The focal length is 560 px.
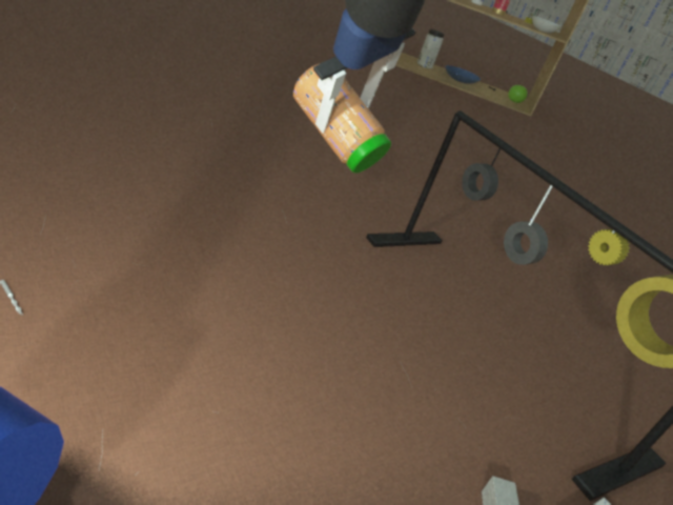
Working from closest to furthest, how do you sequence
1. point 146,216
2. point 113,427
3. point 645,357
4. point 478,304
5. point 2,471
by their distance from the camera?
1. point 2,471
2. point 113,427
3. point 645,357
4. point 146,216
5. point 478,304

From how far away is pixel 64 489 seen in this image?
19.28 inches

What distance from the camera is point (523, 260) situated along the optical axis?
0.817 meters

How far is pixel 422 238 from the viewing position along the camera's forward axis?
1.051 metres

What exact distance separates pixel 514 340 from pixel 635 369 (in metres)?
0.218

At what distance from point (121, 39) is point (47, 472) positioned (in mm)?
1433

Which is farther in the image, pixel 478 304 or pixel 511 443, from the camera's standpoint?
pixel 478 304

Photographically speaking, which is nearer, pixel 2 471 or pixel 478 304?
pixel 2 471

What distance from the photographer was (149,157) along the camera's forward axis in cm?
102.6

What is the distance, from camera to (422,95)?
6.470 ft

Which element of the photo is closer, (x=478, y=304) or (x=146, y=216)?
(x=146, y=216)

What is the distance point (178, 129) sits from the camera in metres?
1.156

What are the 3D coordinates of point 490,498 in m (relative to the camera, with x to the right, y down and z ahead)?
(0.164, 0.262, 0.594)

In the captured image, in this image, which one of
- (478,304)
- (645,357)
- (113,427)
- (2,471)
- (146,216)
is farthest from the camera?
(478,304)

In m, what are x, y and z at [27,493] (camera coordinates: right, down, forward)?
(-0.187, 0.146, 0.337)

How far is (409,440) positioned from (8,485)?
44.1 cm

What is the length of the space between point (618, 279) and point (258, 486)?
94.8cm

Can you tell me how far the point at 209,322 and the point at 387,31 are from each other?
41.4 cm

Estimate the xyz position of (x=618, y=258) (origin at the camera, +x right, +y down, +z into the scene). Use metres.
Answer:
(0.353, 0.007, 0.697)

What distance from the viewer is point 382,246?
100.1cm

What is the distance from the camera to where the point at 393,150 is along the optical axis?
142.7 centimetres

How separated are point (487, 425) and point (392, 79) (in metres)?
1.575

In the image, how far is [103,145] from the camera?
39.79 inches
